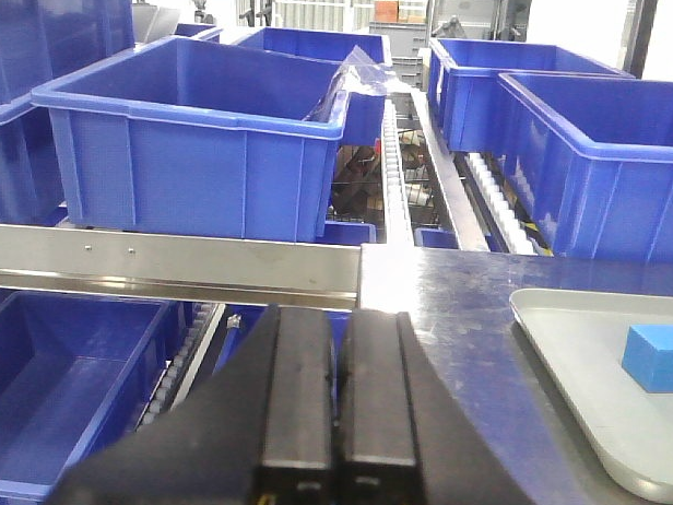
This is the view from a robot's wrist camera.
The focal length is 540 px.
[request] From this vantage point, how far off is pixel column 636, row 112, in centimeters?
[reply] Depth: 98.6 centimeters.
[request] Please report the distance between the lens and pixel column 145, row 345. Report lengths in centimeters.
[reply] 109.7 centimeters.
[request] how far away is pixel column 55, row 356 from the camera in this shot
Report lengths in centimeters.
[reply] About 126.9 centimeters from the camera.
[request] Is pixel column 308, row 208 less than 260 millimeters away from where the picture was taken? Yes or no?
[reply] no
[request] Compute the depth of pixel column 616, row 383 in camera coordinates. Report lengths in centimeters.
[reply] It's 40.0 centimeters away.
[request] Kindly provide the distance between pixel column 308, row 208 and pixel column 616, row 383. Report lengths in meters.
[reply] Looks like 0.365 meters.
